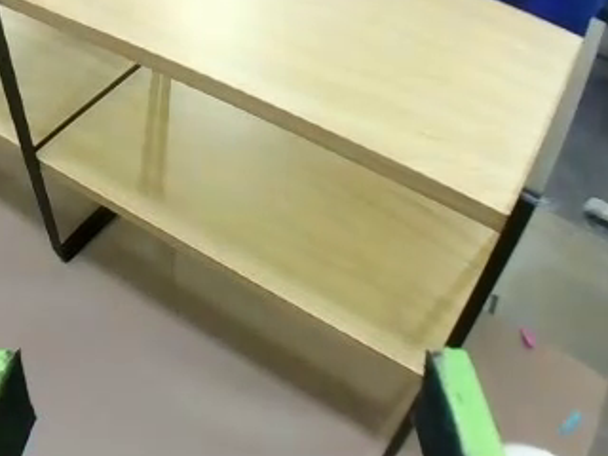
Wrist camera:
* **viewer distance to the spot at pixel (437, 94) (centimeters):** 41
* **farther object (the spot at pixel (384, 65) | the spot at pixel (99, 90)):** spot at pixel (99, 90)
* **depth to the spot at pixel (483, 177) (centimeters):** 37
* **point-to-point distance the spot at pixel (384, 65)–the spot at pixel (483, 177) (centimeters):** 10
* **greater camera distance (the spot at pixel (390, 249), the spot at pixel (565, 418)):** spot at pixel (565, 418)
